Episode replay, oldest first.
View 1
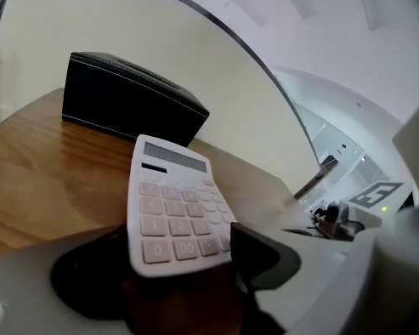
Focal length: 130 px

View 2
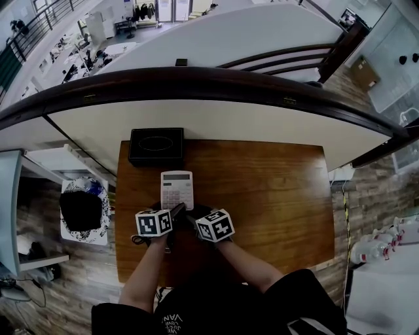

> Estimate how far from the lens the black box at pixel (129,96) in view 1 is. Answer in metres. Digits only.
0.125
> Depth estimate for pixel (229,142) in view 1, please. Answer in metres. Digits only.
0.404
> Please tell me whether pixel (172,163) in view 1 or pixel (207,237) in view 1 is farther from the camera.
pixel (172,163) in view 1
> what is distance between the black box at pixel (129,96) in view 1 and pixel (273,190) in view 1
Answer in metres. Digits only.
0.500
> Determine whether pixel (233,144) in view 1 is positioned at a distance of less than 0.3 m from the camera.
No.
